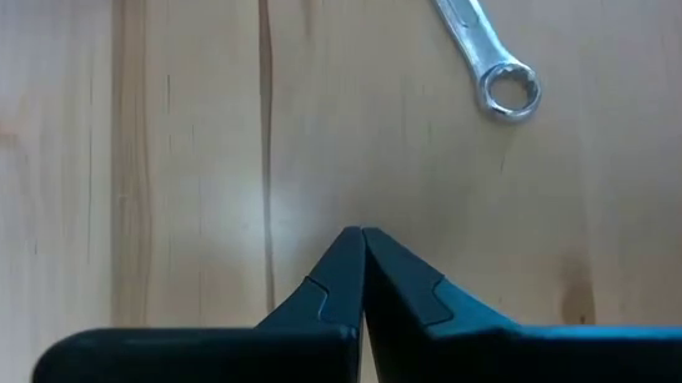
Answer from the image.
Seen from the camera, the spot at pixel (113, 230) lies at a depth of 4.5 inches.
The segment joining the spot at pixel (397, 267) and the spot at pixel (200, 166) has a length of 2.6 inches.
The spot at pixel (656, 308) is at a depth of 4.4 inches.
